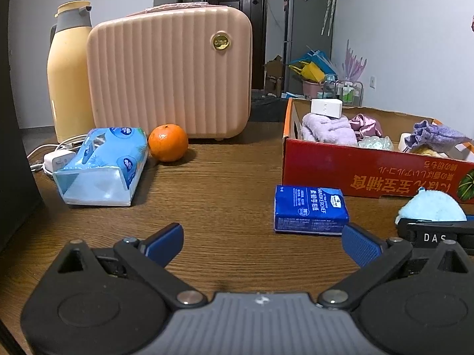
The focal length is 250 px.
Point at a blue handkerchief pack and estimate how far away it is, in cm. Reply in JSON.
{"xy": [309, 209], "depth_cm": 23.4}
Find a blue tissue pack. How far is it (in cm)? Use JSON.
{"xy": [102, 165], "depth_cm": 23.1}
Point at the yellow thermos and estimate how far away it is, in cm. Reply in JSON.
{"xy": [67, 71], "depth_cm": 34.2}
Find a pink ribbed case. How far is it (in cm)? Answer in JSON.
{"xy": [171, 71], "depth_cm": 35.6}
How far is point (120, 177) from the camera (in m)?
0.240
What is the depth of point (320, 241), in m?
0.229
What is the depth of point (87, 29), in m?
0.353
